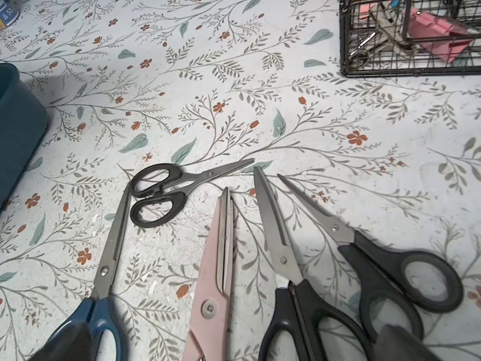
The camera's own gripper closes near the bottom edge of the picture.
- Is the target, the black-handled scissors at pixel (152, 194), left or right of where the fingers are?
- Confirmed: left.
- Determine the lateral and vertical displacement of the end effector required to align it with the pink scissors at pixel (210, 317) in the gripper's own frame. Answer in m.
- The alignment correction needed for the pink scissors at pixel (210, 317) in the gripper's frame is 0.02 m to the left and 0.09 m down.
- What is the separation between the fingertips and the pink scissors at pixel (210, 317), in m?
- 0.13 m, roughly.
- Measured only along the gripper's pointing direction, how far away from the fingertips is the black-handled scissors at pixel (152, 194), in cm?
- 18 cm ahead.
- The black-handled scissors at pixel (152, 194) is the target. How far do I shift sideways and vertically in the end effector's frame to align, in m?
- Go 0.08 m to the left and 0.06 m down.
